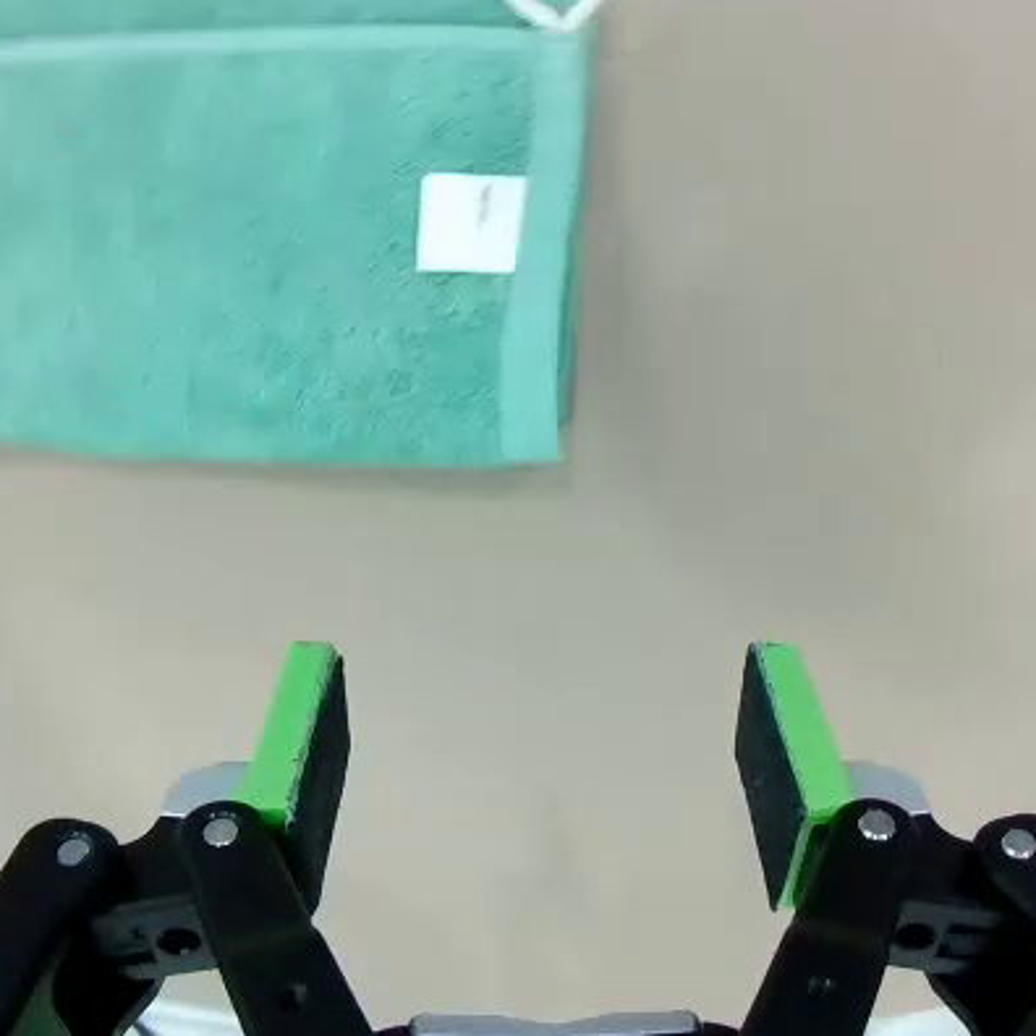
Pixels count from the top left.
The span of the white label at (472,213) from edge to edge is 3.3 centimeters.
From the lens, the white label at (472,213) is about 30.8 centimeters away.
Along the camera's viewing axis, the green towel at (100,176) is 31.3 centimeters out.
